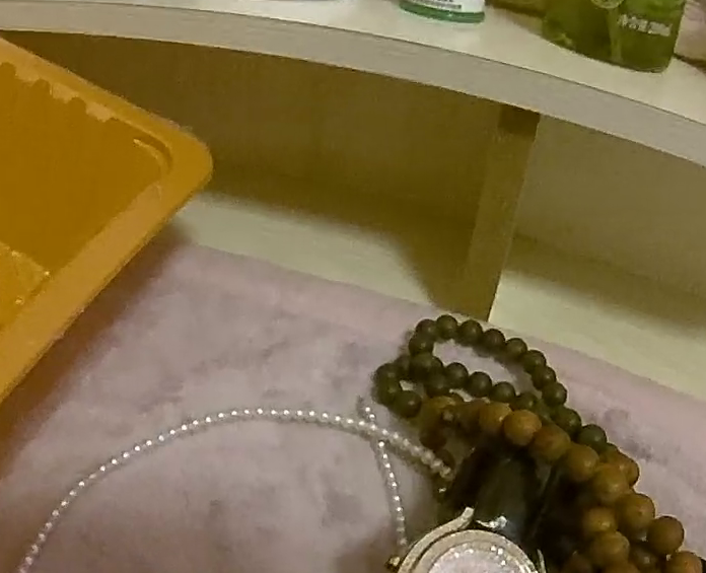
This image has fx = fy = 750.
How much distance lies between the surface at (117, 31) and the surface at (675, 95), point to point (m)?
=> That's roughly 0.185m.
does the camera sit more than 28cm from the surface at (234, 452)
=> Nope.
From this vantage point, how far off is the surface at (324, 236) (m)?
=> Estimated at 0.321m.
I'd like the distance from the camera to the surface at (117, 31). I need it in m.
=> 0.250m.
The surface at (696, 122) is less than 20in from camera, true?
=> Yep.
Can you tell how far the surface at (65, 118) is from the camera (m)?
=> The camera is 0.249m from the surface at (65, 118).
